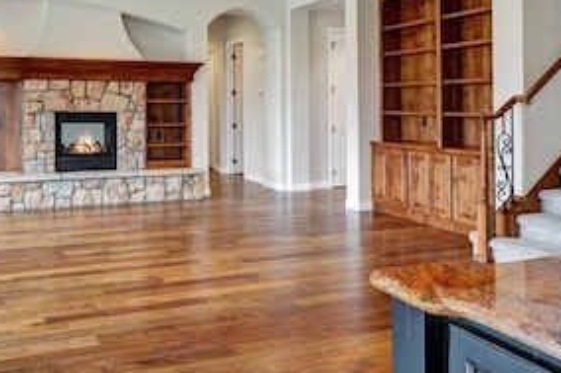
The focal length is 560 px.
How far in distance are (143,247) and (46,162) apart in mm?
2772

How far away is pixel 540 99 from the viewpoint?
15.9 feet

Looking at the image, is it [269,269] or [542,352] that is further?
[269,269]

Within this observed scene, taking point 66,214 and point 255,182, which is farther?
point 255,182

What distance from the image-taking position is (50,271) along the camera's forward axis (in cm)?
428

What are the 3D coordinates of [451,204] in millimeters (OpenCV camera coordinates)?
(1701, 144, 5933)

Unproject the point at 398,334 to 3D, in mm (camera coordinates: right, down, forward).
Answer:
(237, 299, 1244)

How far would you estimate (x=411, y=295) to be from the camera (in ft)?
3.78

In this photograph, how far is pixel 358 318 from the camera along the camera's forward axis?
3499mm

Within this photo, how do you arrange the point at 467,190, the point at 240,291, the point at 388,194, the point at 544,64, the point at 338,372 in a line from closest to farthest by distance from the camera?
the point at 338,372 < the point at 240,291 < the point at 544,64 < the point at 467,190 < the point at 388,194

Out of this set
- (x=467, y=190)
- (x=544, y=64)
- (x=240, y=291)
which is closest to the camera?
(x=240, y=291)

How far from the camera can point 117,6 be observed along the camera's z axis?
281 inches

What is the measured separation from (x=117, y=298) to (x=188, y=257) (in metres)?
1.08

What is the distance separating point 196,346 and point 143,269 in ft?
4.92

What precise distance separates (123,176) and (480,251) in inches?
178

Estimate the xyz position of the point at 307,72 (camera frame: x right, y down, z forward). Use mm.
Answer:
(379, -1742, 8319)

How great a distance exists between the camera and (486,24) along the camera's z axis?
19.2ft

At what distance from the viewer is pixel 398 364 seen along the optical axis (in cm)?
126

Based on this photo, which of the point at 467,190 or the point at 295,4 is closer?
the point at 467,190

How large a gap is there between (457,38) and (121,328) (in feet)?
15.5

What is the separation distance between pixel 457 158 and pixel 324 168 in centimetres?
316

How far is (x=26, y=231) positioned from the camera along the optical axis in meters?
5.57

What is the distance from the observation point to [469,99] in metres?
6.27
